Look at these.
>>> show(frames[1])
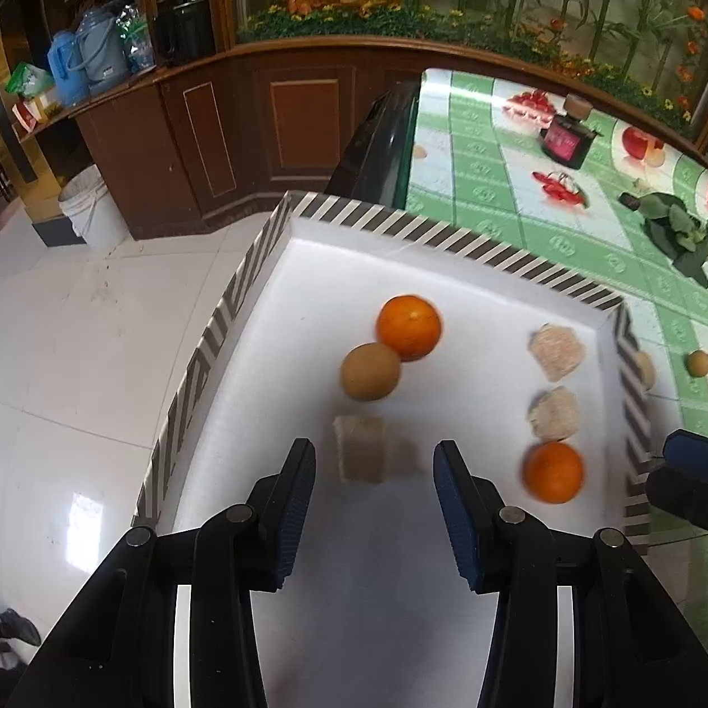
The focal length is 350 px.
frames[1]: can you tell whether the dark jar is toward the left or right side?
Right

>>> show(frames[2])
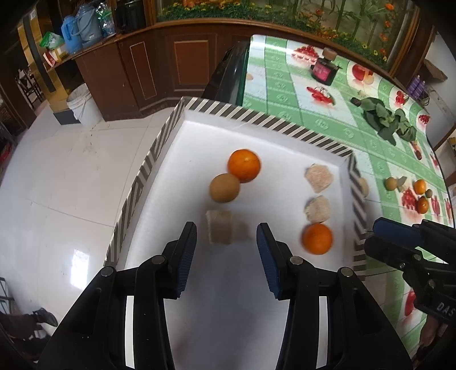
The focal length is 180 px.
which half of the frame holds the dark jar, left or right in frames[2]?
Right

